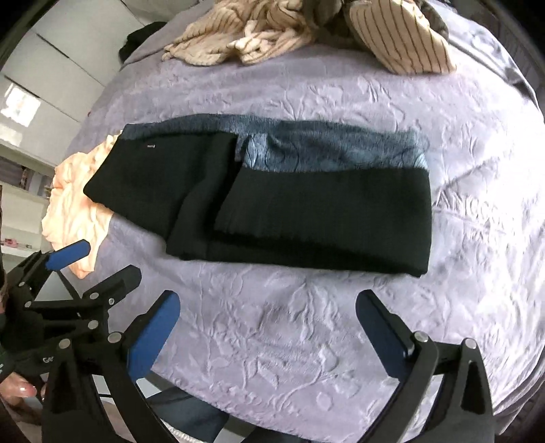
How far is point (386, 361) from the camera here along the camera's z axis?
6.8 centimetres

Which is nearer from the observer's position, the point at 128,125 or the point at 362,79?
the point at 362,79

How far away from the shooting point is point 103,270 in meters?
0.306

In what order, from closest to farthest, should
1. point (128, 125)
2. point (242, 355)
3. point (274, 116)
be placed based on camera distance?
1. point (242, 355)
2. point (274, 116)
3. point (128, 125)

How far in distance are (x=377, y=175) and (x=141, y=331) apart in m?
0.218

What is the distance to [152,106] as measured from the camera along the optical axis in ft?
1.157

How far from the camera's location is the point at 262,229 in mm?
202

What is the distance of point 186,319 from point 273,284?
0.126 meters

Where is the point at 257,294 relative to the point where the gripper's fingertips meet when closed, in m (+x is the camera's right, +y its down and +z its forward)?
(-0.012, 0.031, 0.092)

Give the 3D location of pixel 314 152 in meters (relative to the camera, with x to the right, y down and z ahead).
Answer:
(0.053, -0.090, 0.221)

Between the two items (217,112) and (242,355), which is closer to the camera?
(242,355)

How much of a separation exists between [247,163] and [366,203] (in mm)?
142

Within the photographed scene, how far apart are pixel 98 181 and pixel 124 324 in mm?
288

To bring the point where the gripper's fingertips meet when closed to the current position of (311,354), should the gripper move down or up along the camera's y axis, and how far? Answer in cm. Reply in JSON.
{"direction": "down", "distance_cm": 8.8}

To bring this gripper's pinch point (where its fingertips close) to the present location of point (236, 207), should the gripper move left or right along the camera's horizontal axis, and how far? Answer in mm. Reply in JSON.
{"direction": "left", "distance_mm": 33}

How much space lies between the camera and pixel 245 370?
205mm

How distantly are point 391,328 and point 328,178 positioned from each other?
0.167 meters

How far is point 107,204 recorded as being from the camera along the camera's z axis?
0.993ft

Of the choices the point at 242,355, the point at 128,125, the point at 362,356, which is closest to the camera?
the point at 362,356

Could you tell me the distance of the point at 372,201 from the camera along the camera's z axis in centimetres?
17.9

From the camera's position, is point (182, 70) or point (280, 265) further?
point (182, 70)

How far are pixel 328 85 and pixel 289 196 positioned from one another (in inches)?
7.65

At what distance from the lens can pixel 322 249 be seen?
0.189 m

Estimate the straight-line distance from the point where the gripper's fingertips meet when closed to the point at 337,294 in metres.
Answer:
0.097

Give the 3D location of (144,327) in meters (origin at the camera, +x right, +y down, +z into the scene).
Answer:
(-0.052, 0.040, 0.071)

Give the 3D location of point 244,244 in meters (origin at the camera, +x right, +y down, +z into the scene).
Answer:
(-0.025, 0.013, 0.223)

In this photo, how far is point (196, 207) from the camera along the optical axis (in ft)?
0.828
